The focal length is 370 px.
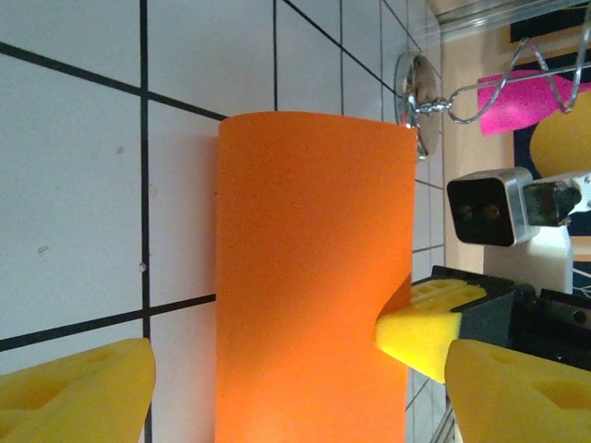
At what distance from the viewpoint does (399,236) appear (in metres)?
0.175

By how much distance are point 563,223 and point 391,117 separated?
0.929 feet

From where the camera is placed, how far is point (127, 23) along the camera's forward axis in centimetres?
16.0

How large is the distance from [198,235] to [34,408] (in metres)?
0.132

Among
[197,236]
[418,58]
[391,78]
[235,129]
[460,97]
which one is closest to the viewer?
[235,129]

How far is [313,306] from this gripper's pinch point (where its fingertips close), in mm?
68

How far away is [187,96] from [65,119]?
2.52 inches

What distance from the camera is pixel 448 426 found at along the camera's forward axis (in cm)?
63.1

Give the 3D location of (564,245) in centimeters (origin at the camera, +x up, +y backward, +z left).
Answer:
(-1.2, -19.7, -14.8)

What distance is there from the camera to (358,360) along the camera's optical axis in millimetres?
172

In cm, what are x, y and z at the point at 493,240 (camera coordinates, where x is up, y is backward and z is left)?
(-1.0, -21.0, -11.6)

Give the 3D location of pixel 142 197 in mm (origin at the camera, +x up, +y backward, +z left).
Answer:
(12, -165, 68)

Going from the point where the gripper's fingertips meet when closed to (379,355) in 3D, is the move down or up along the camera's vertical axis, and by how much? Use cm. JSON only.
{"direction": "down", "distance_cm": 3.0}

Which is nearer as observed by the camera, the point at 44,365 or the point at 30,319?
the point at 44,365

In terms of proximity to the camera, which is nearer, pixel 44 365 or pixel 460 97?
pixel 44 365

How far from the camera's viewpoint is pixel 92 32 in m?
0.147

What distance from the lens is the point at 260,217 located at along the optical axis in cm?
15.9

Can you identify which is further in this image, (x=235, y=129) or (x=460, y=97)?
(x=460, y=97)

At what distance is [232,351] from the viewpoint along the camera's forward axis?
17.2 cm

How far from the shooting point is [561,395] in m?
0.071

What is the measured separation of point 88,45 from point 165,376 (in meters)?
0.149

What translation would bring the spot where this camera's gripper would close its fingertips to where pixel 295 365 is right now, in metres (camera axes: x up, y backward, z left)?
(-0.029, -0.069, 0.001)

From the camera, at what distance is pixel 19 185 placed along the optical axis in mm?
126

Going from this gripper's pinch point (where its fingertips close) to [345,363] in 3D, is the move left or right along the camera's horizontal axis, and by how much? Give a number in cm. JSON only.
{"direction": "right", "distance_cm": 2.3}

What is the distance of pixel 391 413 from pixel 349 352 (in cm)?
4.6

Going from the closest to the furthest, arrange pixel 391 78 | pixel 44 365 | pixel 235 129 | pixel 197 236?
pixel 44 365 → pixel 235 129 → pixel 197 236 → pixel 391 78

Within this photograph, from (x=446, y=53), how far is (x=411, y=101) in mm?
367
